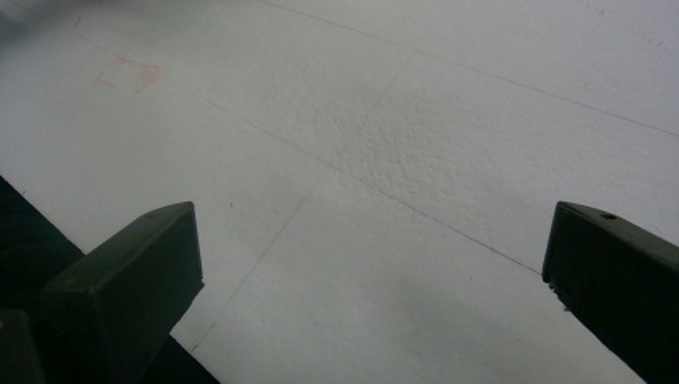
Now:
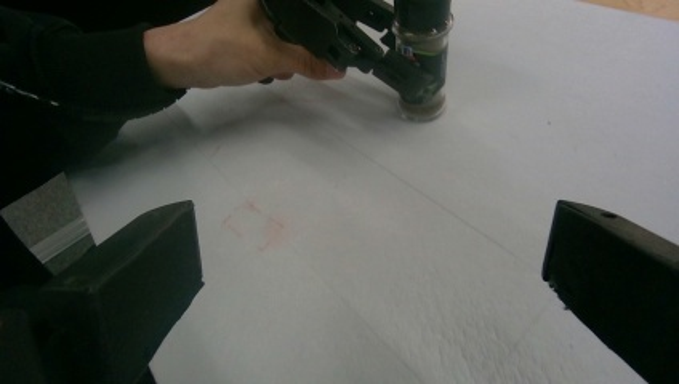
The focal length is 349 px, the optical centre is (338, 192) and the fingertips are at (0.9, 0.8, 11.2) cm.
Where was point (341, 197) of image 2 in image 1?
[214, 31]
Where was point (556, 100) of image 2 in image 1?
out of view
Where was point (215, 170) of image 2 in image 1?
[80, 39]
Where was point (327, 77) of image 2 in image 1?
out of view
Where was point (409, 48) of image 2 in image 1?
out of view
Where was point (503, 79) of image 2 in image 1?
out of view
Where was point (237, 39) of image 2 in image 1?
out of view
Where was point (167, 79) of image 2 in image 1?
out of view
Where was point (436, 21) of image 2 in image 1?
out of view
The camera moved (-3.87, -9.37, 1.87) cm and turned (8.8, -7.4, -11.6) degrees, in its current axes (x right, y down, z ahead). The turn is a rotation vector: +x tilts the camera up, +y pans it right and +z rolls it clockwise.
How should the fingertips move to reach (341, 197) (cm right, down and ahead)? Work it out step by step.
Match in image 1: (214, 31)
Lens distortion: small
With the camera's turn undone = (214, 31) rotated by (-8.8, 7.4, 11.6) degrees = (294, 81)
Parallax in y = 81 - 197 = -116 px
Pixels from centre = 81 - 192 = -111 px
Depth = (focal length * move down - pixels from centre * move ahead) / parallax = (349 * (-9.37) - (-111) * 1.87) / (-116) = (-3270.13 - (-207.57)) / (-116) = -3062.56 / (-116) = 26.4 cm
Right of the camera = (x - centre x) * depth / focal length = (341 - 338) * 26.4 / 349 = 0.2 cm
Down from the camera = (y - centre y) * depth / focal length = (197 - 192) * 26.4 / 349 = 0.4 cm
Offset = (right, down, depth) - fingertips = (0.2, 0.4, 26.4) - (0.9, 0.8, 11.2) = (-0.7, -0.4, 15.2) cm
Between the fingers? no
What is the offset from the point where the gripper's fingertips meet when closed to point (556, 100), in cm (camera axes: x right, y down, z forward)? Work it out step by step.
Match in image 1: out of view, so can't triangulate
Estimated depth: about 28.1 cm
Right of the camera: about 17.8 cm
Down from the camera: about -7.6 cm
Offset = (right, down, depth) - fingertips = (17.8, -7.6, 28.1) - (0.9, 0.8, 11.2) = (16.9, -8.4, 16.9) cm
Between the fingers? no
